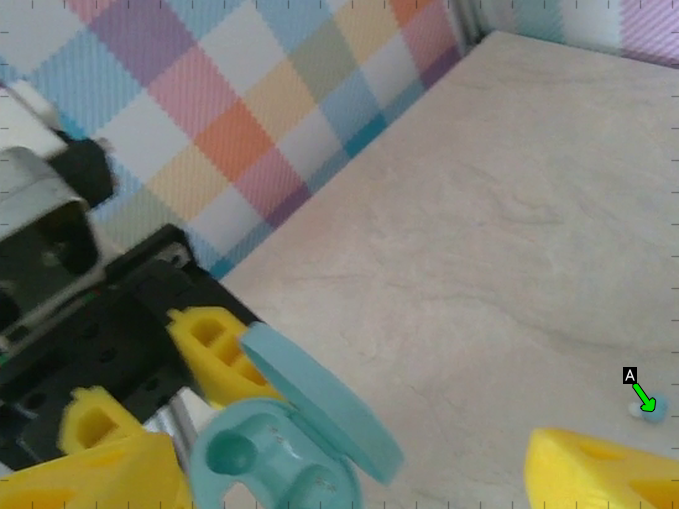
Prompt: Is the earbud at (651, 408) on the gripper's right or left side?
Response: right

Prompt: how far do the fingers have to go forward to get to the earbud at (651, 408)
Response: 8.8 inches

